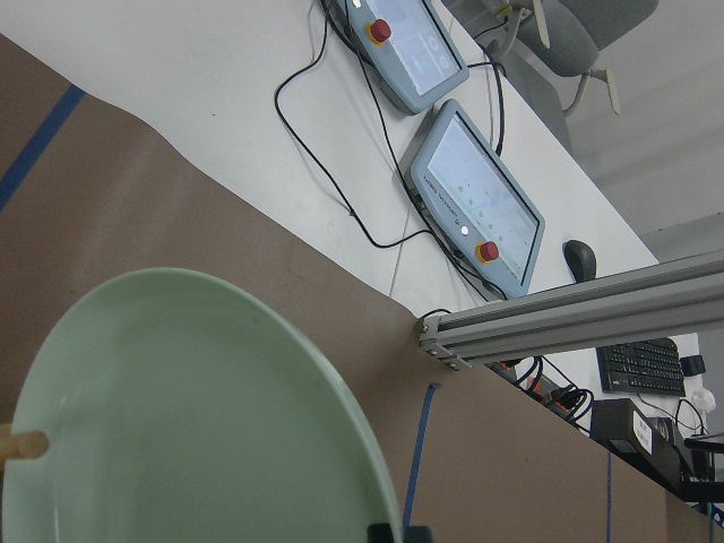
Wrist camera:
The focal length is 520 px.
checking depth order, point (423, 381) or point (94, 161) nearer the camera?
A: point (423, 381) B: point (94, 161)
B

distance camera point (629, 429)
A: 154 centimetres B: 93 centimetres
B

Can you see whether point (662, 424) or point (313, 93) is farther from the camera?
A: point (662, 424) B: point (313, 93)
A

How far is it from point (94, 161) over to point (423, 381)?
A: 116 centimetres B: 64 centimetres C: 36 centimetres D: 209 centimetres
C

